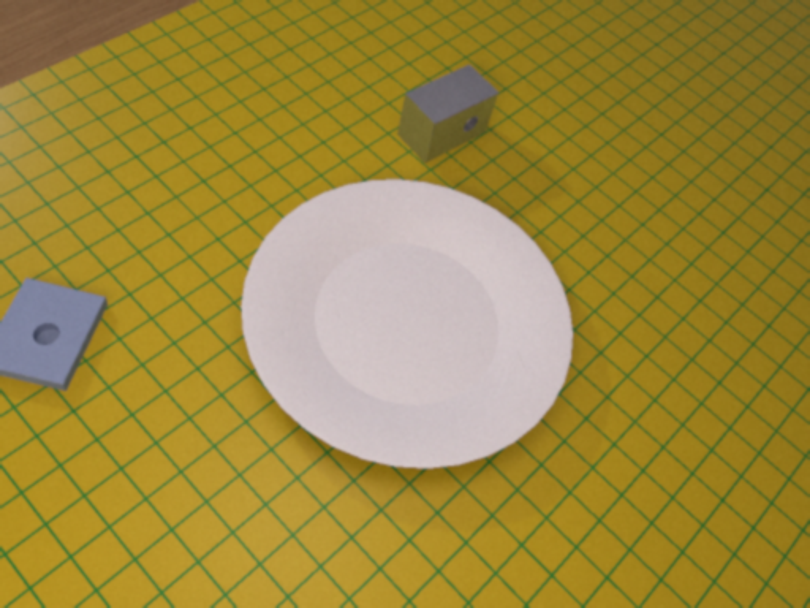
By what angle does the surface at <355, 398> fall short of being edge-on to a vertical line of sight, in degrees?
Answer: around 70 deg
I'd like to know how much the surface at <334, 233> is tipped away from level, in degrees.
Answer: around 18 deg
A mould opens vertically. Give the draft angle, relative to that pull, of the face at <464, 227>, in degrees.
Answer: around 72 deg
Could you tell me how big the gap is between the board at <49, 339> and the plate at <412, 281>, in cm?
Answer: around 9 centimeters
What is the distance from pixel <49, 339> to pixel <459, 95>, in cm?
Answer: around 34 centimeters
